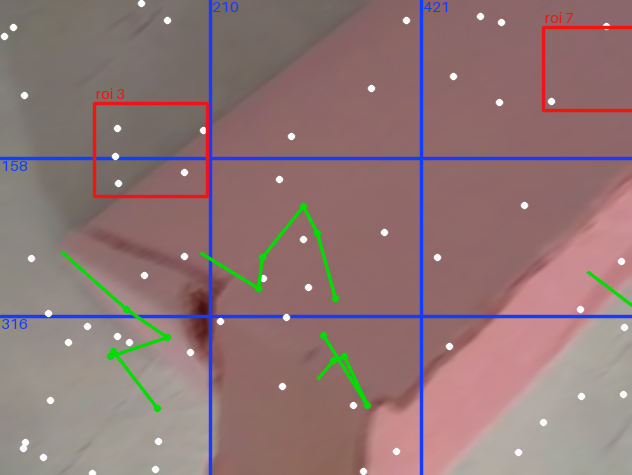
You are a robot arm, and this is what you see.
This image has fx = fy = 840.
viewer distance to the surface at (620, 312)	25.2 cm.
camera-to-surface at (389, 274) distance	8.3 cm.
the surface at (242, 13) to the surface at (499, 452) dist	13.9 cm.
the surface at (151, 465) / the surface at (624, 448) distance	14.2 cm.
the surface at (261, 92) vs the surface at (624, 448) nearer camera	The surface at (261, 92).
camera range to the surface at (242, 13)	20.8 cm.
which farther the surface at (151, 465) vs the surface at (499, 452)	The surface at (499, 452).
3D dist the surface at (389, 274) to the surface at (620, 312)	19.0 cm.
